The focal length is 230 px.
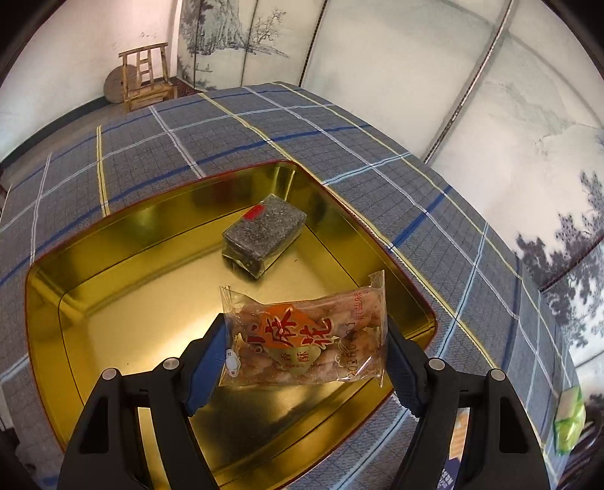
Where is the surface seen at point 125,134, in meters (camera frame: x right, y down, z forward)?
(-0.271, -0.184, 0.239)

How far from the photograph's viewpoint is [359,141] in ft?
1.182

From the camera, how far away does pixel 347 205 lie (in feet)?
0.814

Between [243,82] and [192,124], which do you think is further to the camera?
[243,82]

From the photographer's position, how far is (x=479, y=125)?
36.1cm

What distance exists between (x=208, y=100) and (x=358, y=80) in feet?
1.415

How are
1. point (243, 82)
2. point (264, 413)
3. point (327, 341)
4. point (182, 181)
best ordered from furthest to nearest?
1. point (243, 82)
2. point (182, 181)
3. point (264, 413)
4. point (327, 341)

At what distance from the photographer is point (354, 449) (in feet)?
0.378

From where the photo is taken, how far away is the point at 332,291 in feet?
0.596

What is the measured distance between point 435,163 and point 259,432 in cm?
64.8

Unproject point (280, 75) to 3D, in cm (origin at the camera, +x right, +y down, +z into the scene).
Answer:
(-8.8, -69.9, 70.1)

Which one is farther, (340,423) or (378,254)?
(378,254)

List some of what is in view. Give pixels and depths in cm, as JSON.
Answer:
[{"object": "dark wrapped block", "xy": [264, 236], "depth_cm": 16.1}]

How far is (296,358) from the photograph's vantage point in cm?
9.5

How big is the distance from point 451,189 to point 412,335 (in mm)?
356

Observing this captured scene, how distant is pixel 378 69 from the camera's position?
45.5 cm

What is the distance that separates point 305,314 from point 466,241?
30.6 cm

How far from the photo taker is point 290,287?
176mm
